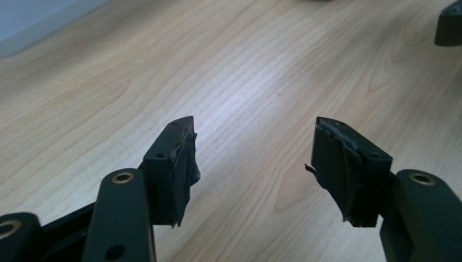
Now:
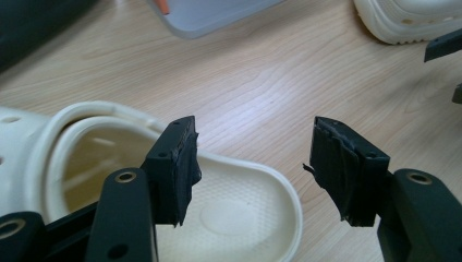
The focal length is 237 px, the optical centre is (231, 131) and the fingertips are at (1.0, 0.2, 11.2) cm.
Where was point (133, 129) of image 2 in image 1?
out of view
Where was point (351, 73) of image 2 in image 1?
[280, 51]
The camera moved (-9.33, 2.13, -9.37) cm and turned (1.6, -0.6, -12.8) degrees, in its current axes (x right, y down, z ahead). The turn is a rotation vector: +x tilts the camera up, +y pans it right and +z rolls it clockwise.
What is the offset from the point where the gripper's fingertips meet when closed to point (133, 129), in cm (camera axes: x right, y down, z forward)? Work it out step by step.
Same point in image 1: out of view, so can't triangulate
Depth by eye ≈ 12.8 cm
Right of the camera = (x - centre x) · depth / focal length = (133 - 231) · 12.8 / 237 = -5.3 cm
Down from the camera = (y - centre y) · depth / focal length = (129 - 131) · 12.8 / 237 = -0.1 cm
From the fingertips = (right, down, depth) - fingertips = (-5.3, -0.1, 12.8) - (1.0, 0.2, 11.2) = (-6.3, -0.3, 1.6) cm
Between the fingers? no
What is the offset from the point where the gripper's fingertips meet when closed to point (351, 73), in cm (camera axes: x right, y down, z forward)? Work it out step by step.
Same point in image 1: (280, 51)
Lens distortion: small
Corrected for the turn = (280, 51) rotated by (-1.6, 0.6, 12.8) degrees = (298, 71)
Parallax in x = 298 - 351 = -53 px
Pixels from centre = 298 - 231 = 67 px
Depth = (focal length · move right - pixels from centre · move ahead) / parallax = (237 · (-9.33) - 67 · (-9.37)) / (-53) = (-2211.21 - (-627.79)) / (-53) = -1583.42 / (-53) = 29.9 cm
Right of the camera = (x - centre x) · depth / focal length = (351 - 231) · 29.9 / 237 = 15.1 cm
Down from the camera = (y - centre y) · depth / focal length = (73 - 131) · 29.9 / 237 = -7.3 cm
From the fingertips = (right, down, depth) - fingertips = (15.1, -7.3, 29.9) - (1.0, 0.2, 11.2) = (14.1, -7.5, 18.7) cm
Between the fingers? no
